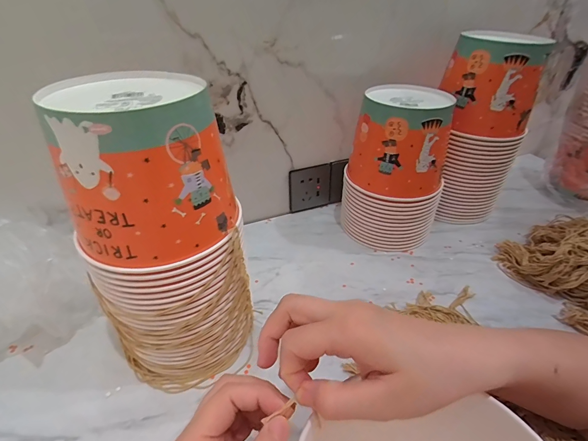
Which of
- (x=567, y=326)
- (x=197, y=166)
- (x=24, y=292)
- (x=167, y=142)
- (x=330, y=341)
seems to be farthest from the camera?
(x=567, y=326)

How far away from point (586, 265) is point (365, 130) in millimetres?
359

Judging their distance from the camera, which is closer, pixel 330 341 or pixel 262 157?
pixel 330 341

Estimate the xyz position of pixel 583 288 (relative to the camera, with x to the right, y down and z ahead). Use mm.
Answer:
(403, 95, 442)

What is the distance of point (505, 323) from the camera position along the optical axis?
1.411 ft

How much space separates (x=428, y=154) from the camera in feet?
1.510

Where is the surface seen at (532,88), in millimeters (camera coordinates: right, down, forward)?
(356, -197, 474)

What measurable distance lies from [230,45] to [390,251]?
404mm

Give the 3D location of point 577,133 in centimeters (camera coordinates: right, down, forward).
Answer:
(53.4, -16.4, 59.9)

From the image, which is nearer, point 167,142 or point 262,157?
point 167,142

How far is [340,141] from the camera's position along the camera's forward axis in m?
0.604

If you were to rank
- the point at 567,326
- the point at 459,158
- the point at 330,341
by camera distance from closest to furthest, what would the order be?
the point at 330,341
the point at 567,326
the point at 459,158

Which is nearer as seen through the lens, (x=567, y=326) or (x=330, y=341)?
(x=330, y=341)

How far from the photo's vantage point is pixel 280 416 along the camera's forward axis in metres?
0.208

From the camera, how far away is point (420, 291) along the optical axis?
0.471 m

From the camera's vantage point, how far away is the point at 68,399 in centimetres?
35.6

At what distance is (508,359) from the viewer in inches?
8.75

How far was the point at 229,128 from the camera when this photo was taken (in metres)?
0.506

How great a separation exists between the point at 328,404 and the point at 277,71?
45.2 centimetres

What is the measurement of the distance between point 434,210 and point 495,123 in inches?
6.33

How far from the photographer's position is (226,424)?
0.673 feet

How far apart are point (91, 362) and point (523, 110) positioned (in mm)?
694

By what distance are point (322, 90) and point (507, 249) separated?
1.325ft
